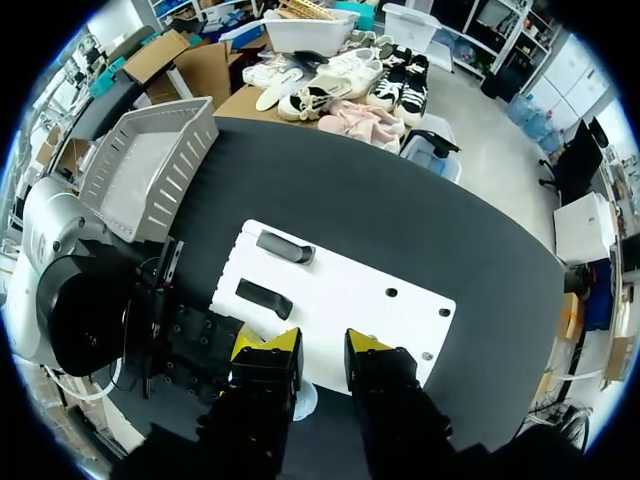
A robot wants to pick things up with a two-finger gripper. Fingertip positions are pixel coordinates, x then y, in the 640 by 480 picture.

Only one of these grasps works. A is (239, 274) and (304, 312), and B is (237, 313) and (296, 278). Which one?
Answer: A

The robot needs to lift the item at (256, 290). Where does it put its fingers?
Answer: [[237, 279], [301, 316]]

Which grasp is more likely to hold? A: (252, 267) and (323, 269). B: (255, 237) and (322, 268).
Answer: B

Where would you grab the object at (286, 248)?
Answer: [[281, 267], [294, 234]]

